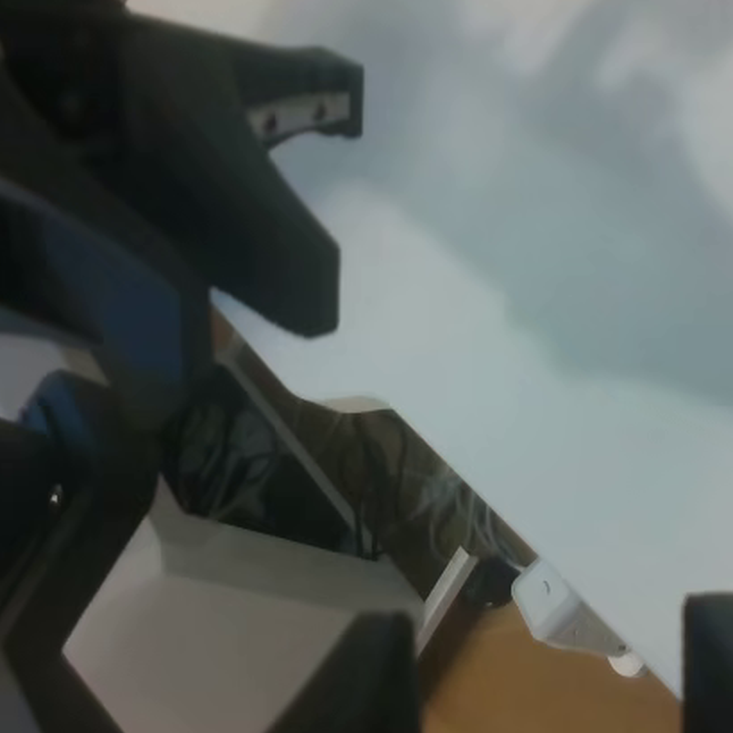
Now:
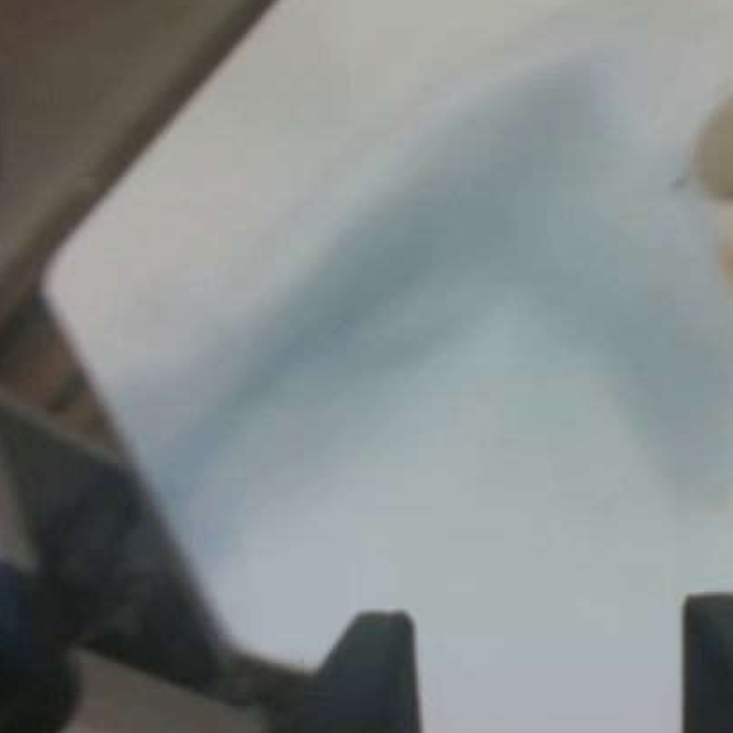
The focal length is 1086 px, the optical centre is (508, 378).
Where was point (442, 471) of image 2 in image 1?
[480, 179]
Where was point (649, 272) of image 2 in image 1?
out of view
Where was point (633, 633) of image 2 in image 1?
[699, 280]
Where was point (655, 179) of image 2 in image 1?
out of view
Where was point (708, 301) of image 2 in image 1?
out of view
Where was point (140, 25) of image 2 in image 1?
out of view
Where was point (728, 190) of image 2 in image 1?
out of view
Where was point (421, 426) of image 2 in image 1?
[453, 142]
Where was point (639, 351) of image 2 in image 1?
out of view
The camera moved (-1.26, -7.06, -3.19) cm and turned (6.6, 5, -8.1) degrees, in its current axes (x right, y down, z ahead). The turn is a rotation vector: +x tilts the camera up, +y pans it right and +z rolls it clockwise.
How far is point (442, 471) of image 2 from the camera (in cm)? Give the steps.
Match in image 1: (480, 179)
Lens distortion: small
Without the rotation = (480, 179) rotated by (-6.6, -5, 8.1) degrees = (405, 297)
Parallax in y = 297 - 471 = -174 px
Pixels from centre = 297 - 378 = -81 px
Depth = (focal length × move down - pixels from centre × move ahead) / parallax = (1086 × (-7.06) - (-81) × (-3.19)) / (-174) = (-7667.16 - 258.39) / (-174) = -7925.55 / (-174) = 45.5 cm
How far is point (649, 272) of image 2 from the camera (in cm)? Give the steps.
Match in image 1: out of view, so can't triangulate
Estimated depth ≈ 44.8 cm
